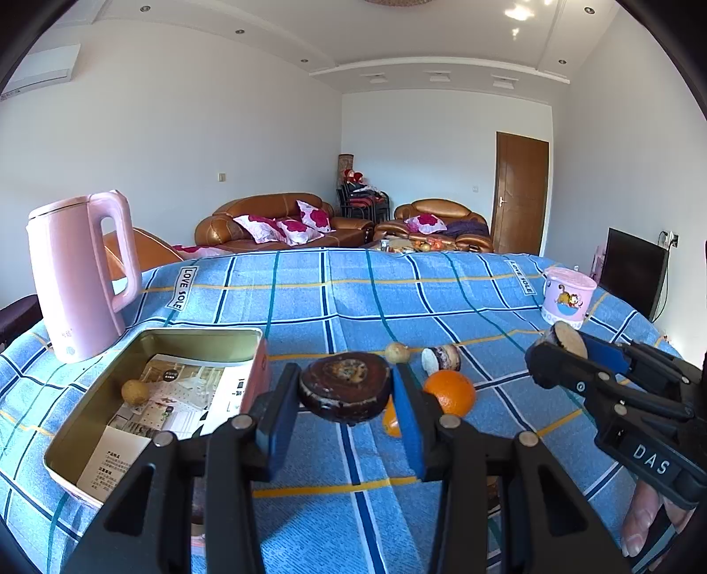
[request] Who is nearer to the camera, pixel column 124, row 393 or pixel column 530, row 118?
[reply] Pixel column 124, row 393
[request] From this vantage point, how far off is pixel column 284, row 194, in meters?
[reply] 3.00 m
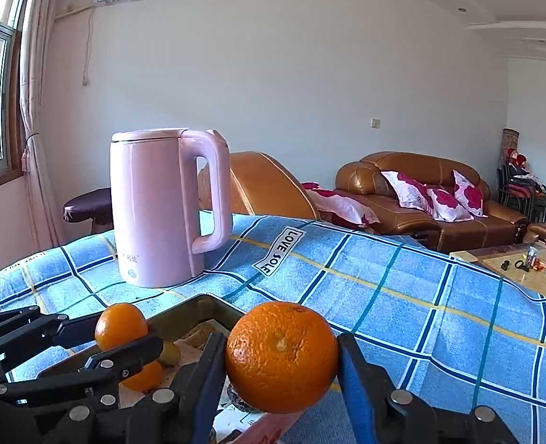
[request] Who is nearer to the camera, pixel column 193, row 108 or pixel column 488, row 213?
[reply] Pixel column 193, row 108
[request] From this vantage point, how far off is pixel column 123, row 110, in meters?
[reply] 1.89 m
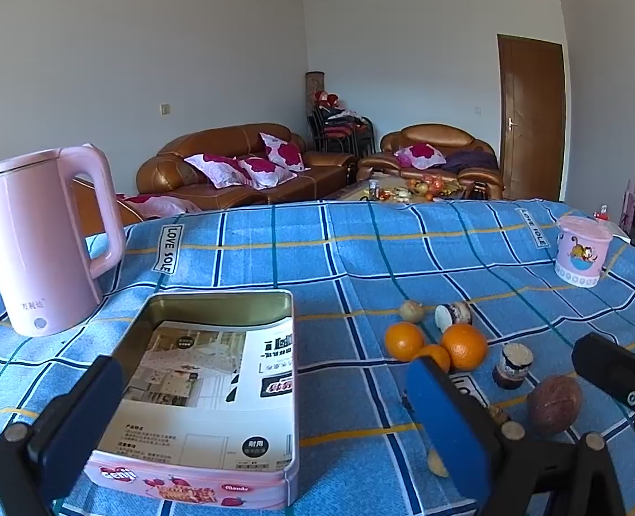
[request] Who is nearer to the camera, pixel column 114, row 27 or pixel column 426, row 158?
[reply] Pixel column 114, row 27
[request] From this vantage point, how far off is pixel column 344, row 291, in meters?
[reply] 0.41 m
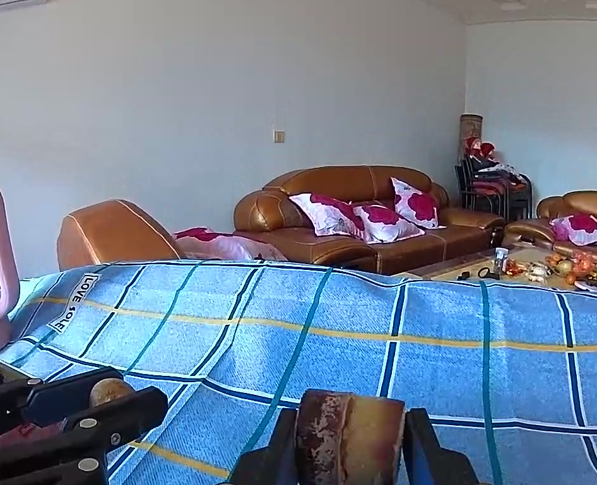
[request] Who is nearer to the camera, pixel column 456, row 56 or pixel column 245, row 61?
[reply] Pixel column 245, row 61
[request] From this vantage point, how far off is pixel column 534, row 66, in meters?
[reply] 3.36 m
